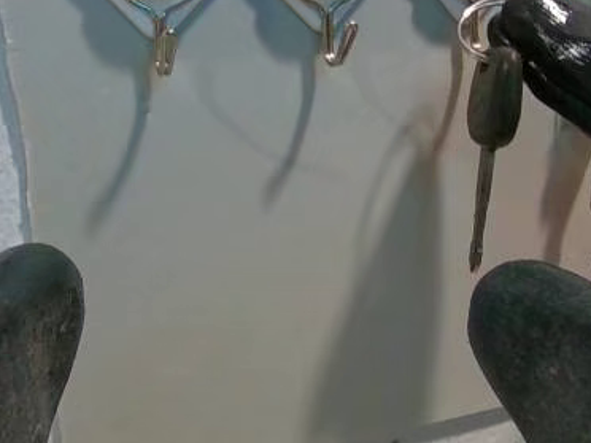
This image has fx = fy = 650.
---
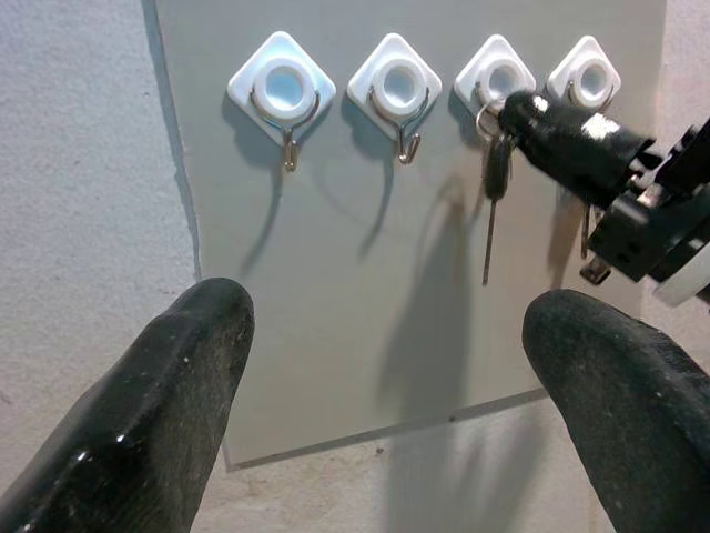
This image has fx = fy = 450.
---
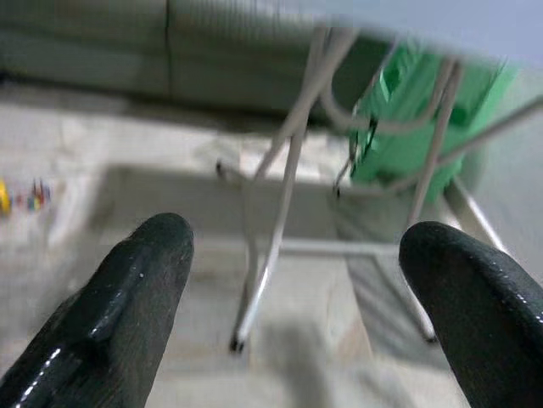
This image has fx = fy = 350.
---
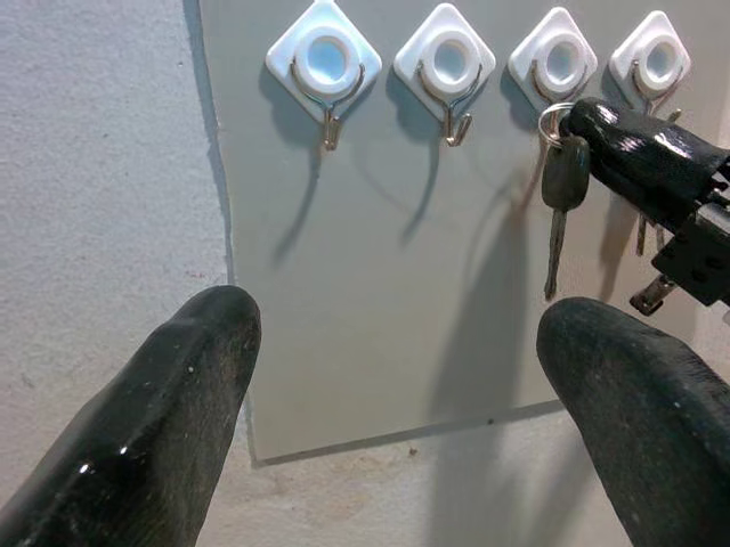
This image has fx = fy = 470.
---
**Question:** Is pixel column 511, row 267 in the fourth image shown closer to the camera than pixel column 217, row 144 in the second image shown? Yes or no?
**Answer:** No

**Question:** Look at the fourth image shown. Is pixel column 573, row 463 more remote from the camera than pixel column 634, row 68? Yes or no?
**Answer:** Yes

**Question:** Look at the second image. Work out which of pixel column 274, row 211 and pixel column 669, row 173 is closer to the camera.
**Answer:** Pixel column 669, row 173

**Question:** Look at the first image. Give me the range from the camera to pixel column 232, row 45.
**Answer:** Roughly 22.8 cm

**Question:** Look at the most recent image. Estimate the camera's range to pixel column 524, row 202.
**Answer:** Roughly 25.4 cm

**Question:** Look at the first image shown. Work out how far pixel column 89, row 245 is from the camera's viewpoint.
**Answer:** Roughly 22.5 cm

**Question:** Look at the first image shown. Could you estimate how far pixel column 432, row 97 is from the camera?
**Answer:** Roughly 25.9 cm

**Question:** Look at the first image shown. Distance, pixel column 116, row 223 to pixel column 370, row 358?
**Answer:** Roughly 12.1 cm

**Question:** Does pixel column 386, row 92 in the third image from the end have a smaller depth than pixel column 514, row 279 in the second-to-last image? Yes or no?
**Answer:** No

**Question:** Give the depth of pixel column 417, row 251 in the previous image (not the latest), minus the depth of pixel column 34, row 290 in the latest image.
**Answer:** -11.2 cm

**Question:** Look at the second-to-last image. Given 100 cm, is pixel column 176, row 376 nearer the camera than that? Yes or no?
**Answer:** Yes

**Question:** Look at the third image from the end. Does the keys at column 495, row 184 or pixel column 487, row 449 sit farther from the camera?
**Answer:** Pixel column 487, row 449

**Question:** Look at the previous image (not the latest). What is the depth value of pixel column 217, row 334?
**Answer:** Roughly 76.8 cm

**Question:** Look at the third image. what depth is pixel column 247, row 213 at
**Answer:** Roughly 99.2 cm

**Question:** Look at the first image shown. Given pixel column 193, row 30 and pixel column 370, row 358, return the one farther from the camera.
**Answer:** Pixel column 370, row 358

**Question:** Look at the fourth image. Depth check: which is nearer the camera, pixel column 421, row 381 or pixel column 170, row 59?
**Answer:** Pixel column 170, row 59

